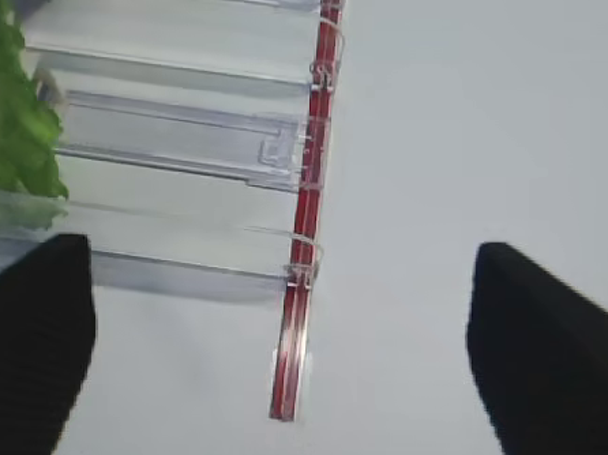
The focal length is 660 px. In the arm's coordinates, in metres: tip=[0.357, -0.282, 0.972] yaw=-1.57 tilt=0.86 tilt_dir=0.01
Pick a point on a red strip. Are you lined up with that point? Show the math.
Red strip: pixel (297, 294)
Where the gripper would land if it went straight down: (289, 391)
Offset right in the picture: about 0.004 m
Offset up in the picture: about 0.040 m
Picture right, in the arm's axes = (cos(yaw), sin(yaw)) = (cos(-1.57), sin(-1.57)) = (0.001, -1.000)
Picture up, in the arm's axes = (-sin(yaw), cos(yaw)) = (1.000, 0.001)
Move = offset right * picture right + offset up * picture up = 0.004 * (0.001, -1.000) + 0.040 * (1.000, 0.001) = (0.040, -0.004) m
Target = tip + move = (0.357, -0.282) + (0.040, -0.004) = (0.397, -0.286) m
Distance to move = sqrt(0.040^2 + (-0.004)^2) = 0.040 m
Lined up (within 0.02 m)? 0.040 >= 0.02, so no
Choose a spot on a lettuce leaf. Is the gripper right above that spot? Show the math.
Lettuce leaf: pixel (17, 128)
Where the gripper would land if it went straight down: (289, 391)
Offset right in the picture: about -0.102 m
Offset up in the picture: about 0.083 m
Picture right, in the arm's axes = (cos(yaw), sin(yaw)) = (cos(-1.57), sin(-1.57)) = (0.001, -1.000)
Picture up, in the arm's axes = (-sin(yaw), cos(yaw)) = (1.000, 0.001)
Move = offset right * picture right + offset up * picture up = -0.102 * (0.001, -1.000) + 0.083 * (1.000, 0.001) = (0.083, 0.102) m
Target = tip + move = (0.357, -0.282) + (0.083, 0.102) = (0.440, -0.180) m
Distance to move = sqrt(0.083^2 + 0.102^2) = 0.132 m
Lined up (within 0.02 m)? 0.132 >= 0.02, so no
